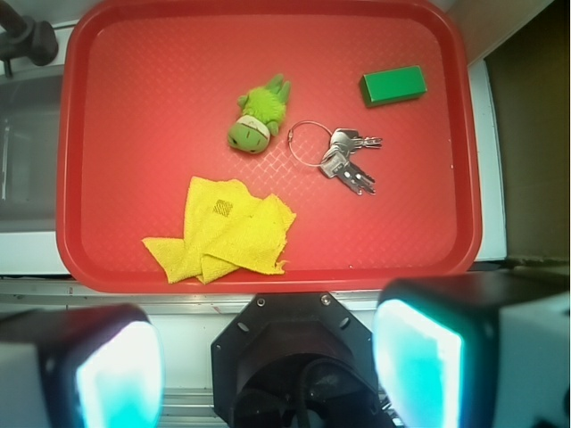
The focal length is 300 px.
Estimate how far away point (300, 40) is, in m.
0.301
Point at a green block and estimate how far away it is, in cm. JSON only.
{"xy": [392, 85], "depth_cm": 28.5}
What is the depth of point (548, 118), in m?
0.245
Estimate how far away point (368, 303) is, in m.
0.289
